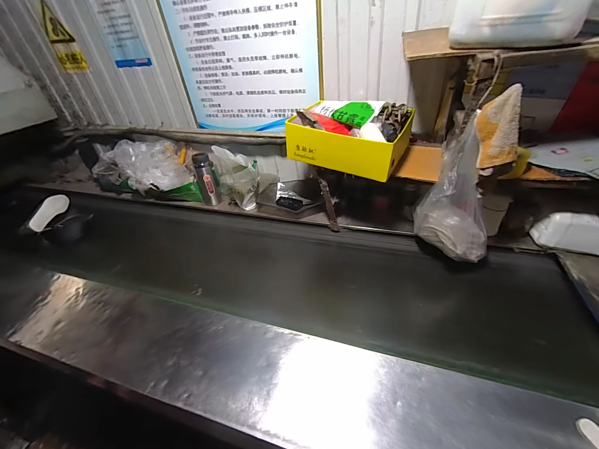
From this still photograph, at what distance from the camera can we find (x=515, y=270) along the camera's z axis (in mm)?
811

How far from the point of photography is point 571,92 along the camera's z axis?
756 mm

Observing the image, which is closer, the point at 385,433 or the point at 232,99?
the point at 385,433

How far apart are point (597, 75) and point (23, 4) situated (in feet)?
6.997

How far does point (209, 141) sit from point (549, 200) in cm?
127.8

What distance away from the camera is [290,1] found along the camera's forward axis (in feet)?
2.776

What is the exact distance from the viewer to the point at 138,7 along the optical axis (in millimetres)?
1010

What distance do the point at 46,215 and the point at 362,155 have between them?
1.462 m

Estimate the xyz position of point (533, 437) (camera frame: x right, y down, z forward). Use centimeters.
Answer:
(42.5, 38.8, 48.7)

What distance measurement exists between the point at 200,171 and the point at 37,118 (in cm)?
87.5

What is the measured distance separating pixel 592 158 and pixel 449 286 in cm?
48.1

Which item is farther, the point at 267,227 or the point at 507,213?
the point at 267,227

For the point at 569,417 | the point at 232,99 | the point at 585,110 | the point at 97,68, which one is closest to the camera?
the point at 569,417

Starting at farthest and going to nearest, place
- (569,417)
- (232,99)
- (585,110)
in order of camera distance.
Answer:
(232,99) → (585,110) → (569,417)

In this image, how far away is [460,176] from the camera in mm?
703

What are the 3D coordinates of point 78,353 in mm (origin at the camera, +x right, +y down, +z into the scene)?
(-566, 330, 686)

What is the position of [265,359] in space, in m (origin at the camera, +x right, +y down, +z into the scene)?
(-0.077, 0.310, 0.614)

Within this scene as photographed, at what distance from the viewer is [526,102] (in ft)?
2.734

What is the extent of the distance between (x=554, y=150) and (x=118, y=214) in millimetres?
1599

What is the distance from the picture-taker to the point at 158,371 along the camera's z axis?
0.618 m

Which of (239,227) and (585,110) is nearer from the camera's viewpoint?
(585,110)

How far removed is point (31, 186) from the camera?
5.079ft

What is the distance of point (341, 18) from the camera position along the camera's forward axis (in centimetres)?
83.8
